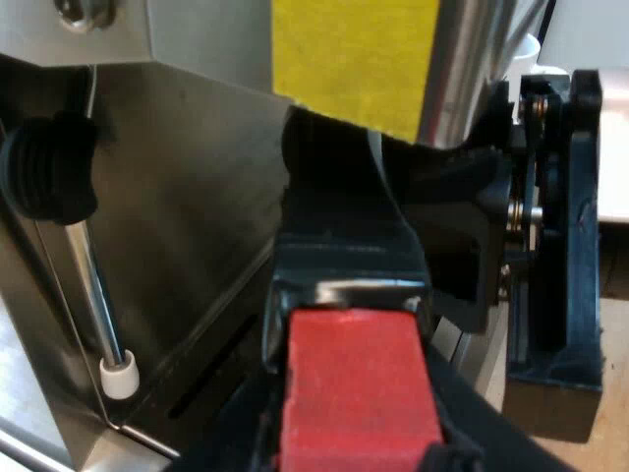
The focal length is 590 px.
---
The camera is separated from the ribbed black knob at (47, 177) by 16 cm.
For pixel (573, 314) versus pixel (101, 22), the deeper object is pixel (573, 314).
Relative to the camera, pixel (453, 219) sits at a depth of 18 cm.
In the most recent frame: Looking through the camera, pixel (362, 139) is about 12 cm away.
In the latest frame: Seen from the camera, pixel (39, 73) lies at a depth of 15 cm.
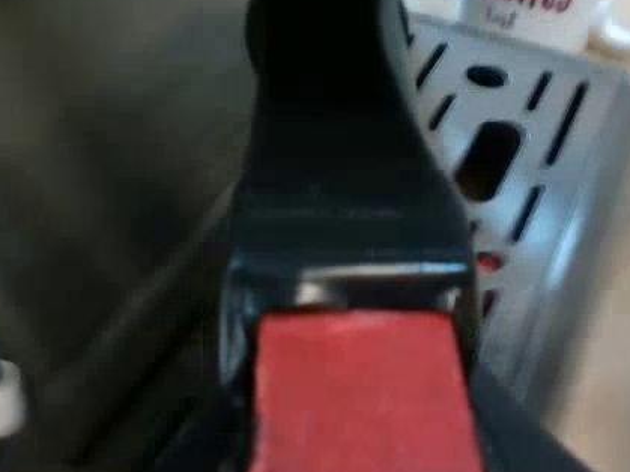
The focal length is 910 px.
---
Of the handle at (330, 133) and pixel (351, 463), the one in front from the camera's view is pixel (351, 463).
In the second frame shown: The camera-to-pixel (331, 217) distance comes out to 10 cm.
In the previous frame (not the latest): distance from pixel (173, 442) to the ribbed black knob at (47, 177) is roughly 13 cm
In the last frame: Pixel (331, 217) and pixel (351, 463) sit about 3 cm from each other.
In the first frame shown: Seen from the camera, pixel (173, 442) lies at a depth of 24 cm.
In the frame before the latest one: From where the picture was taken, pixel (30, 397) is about 21 cm away.
